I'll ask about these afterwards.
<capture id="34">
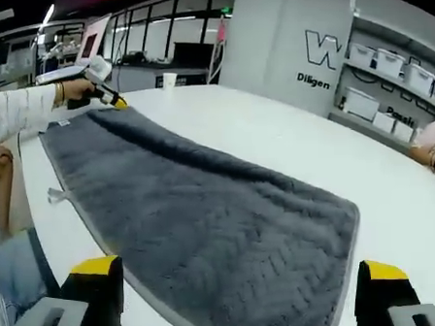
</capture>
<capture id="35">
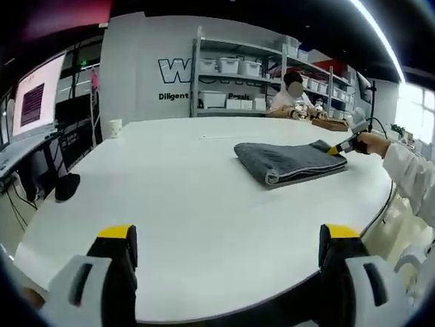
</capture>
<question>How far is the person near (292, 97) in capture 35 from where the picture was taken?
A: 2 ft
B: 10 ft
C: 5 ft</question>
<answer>C</answer>
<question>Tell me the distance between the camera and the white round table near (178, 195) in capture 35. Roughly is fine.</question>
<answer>1 ft.</answer>
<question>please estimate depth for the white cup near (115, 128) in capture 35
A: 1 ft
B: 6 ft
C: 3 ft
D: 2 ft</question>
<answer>D</answer>
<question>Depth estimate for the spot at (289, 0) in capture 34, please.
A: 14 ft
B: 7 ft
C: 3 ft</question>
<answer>B</answer>
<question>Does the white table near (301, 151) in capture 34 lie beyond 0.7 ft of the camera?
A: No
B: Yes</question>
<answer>B</answer>
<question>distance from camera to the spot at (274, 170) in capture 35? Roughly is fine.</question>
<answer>1 ft.</answer>
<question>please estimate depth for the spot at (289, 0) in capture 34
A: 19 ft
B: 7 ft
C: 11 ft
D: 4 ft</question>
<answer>B</answer>
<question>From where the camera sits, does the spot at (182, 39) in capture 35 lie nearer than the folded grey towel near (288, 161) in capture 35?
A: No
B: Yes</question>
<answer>A</answer>
